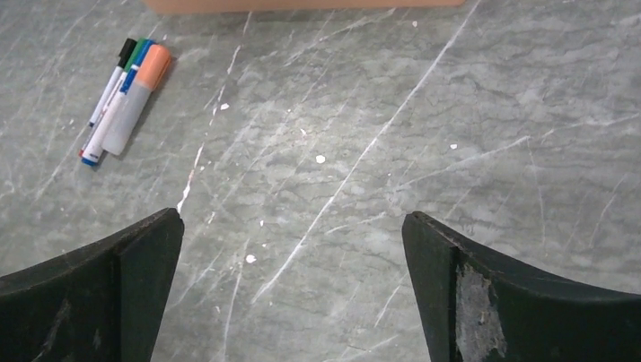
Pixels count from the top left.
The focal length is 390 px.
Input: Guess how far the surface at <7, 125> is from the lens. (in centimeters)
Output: 46.7 centimeters
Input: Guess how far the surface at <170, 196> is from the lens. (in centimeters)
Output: 34.6 centimeters
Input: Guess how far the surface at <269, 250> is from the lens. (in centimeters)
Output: 29.9 centimeters
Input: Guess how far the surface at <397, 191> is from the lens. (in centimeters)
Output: 27.8 centimeters
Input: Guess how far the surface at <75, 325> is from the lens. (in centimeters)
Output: 8.2 centimeters
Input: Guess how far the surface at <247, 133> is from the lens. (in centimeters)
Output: 33.5 centimeters
